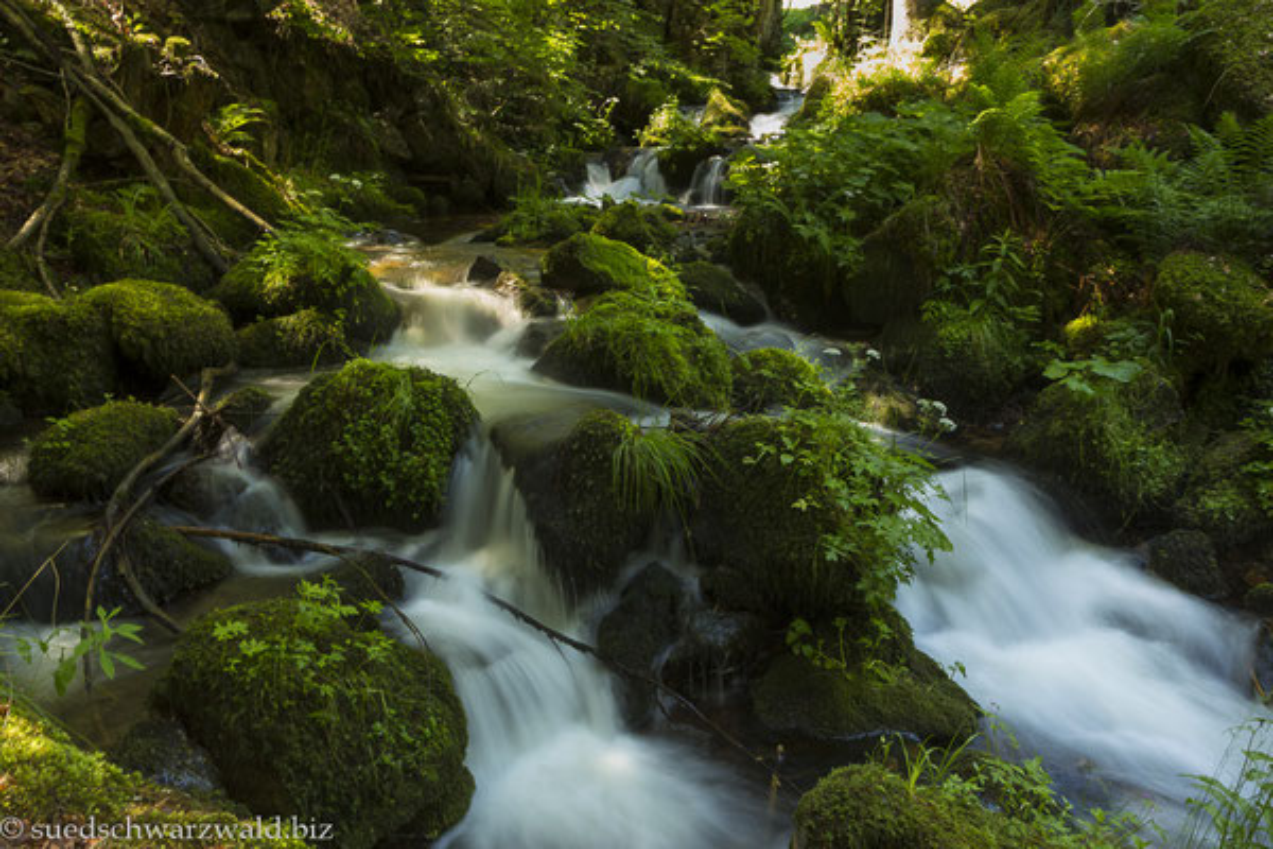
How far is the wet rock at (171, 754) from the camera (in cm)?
255.3
